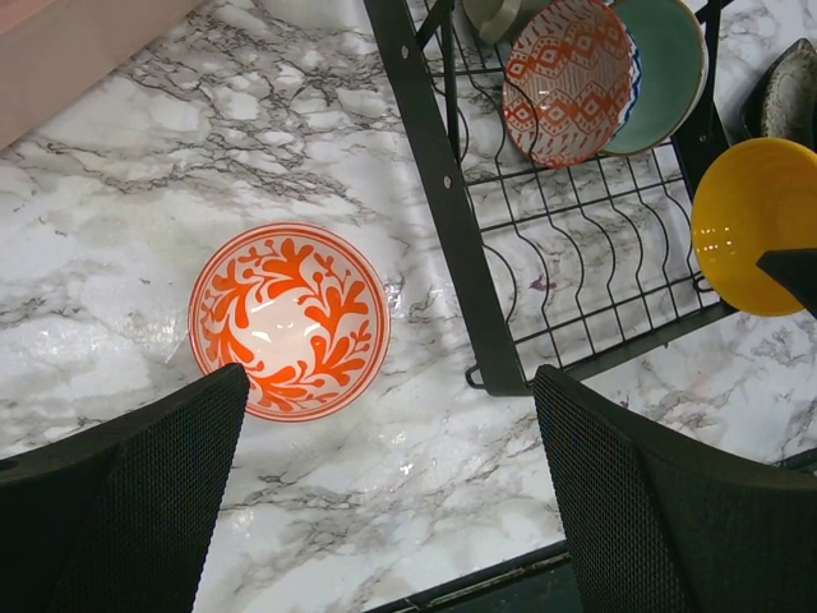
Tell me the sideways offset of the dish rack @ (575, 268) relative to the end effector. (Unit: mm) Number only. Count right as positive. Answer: 151
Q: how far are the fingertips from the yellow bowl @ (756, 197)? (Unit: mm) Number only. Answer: 360
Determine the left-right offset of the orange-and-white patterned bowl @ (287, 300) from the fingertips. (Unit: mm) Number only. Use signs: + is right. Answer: -75
